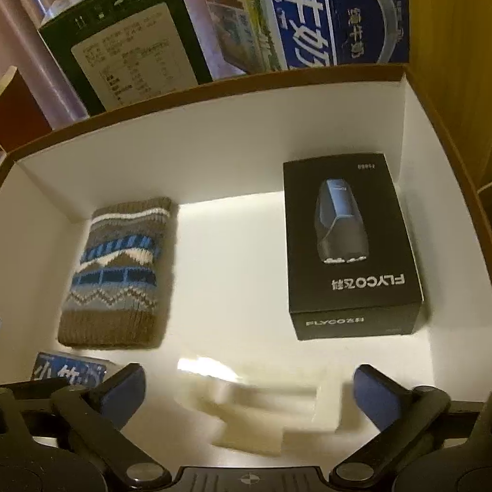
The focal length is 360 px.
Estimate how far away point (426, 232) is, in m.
0.208
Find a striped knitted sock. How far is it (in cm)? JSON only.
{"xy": [110, 307], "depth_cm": 26.0}
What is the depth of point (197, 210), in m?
0.319
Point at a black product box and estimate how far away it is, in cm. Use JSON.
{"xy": [352, 272], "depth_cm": 20.7}
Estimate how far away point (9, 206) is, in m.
0.268
